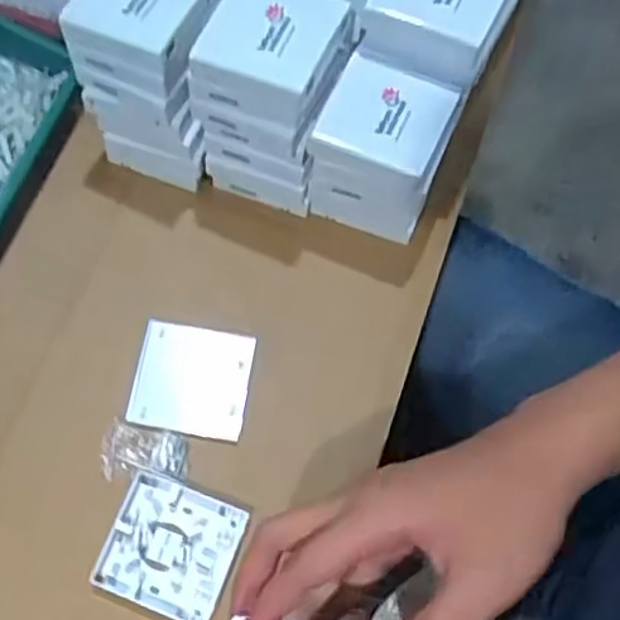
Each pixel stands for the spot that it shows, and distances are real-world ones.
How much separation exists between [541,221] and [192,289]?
1.22m

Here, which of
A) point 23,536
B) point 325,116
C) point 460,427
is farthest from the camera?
point 460,427

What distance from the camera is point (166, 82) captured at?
548mm

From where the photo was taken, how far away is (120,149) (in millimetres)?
635

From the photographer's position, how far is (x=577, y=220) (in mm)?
1715

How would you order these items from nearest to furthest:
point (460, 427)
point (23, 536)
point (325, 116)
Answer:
1. point (23, 536)
2. point (325, 116)
3. point (460, 427)

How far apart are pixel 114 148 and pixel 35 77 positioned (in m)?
0.10

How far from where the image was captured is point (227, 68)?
0.53 metres

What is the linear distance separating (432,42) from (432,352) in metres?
0.23

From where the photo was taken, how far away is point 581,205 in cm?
171.2

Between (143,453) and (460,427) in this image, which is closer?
(143,453)

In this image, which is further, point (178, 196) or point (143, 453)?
point (178, 196)

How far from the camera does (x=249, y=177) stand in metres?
0.63

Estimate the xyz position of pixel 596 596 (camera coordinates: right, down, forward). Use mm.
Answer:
(148, 151, 410)

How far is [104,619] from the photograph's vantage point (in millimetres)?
486

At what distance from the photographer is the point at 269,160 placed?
0.60 meters

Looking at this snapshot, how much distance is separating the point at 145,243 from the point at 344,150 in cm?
18.2

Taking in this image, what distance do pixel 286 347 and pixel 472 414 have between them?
0.16 metres

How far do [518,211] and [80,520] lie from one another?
1340 millimetres

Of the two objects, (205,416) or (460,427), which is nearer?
(205,416)

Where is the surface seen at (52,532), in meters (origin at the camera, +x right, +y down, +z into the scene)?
(-0.190, 0.164, 0.525)

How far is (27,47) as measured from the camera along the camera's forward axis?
0.64m

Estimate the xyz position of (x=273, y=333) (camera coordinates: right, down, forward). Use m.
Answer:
(-0.032, 0.021, 0.625)
